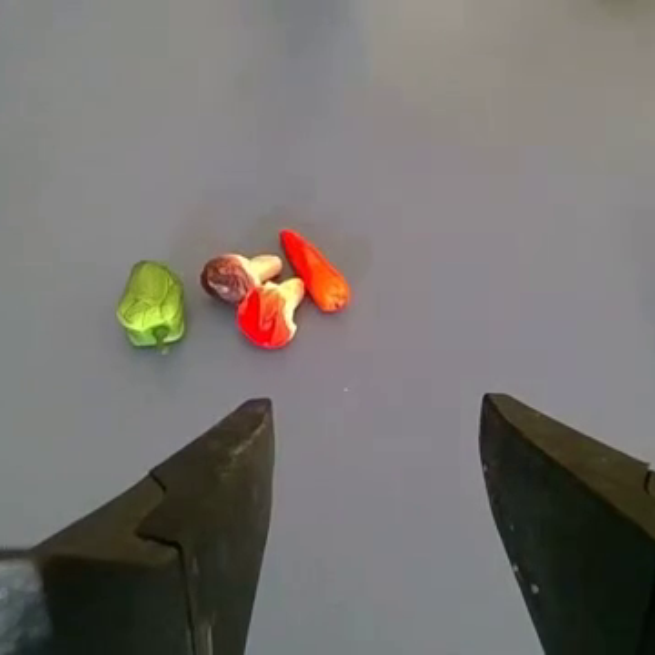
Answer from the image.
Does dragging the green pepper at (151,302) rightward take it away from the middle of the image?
no
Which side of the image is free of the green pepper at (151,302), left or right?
right
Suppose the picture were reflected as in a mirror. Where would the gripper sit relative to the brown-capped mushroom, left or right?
left
